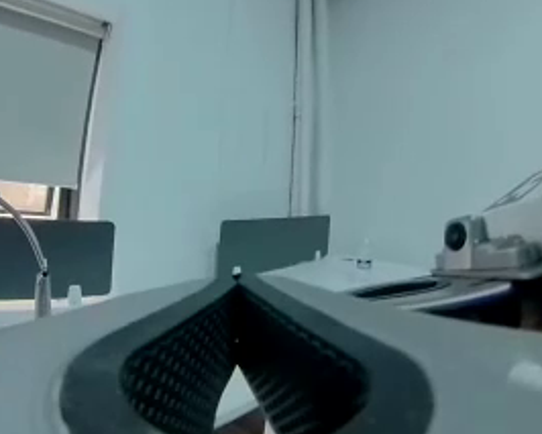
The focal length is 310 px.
Operator: What depth would a depth sensor at the camera report for point (182,227) (feet)?
Robot: 4.1
Operator: Estimate, in the real 3D scene, the distance from point (318,237) to point (398,192). Answer in feet.
Robot: 1.7
Operator: Estimate the camera's range to point (485,121). Answer in feet.
Robot: 4.5
Operator: Tell me the distance between the camera and point (318,237). Answer in feet.
Robot: 5.8
Operator: How far is point (182,227) to point (327,274) (feet)?
Robot: 2.4
Operator: Ranking point (219,62) and point (327,274) by distance from the camera, which comes out farther?
Robot: point (327,274)
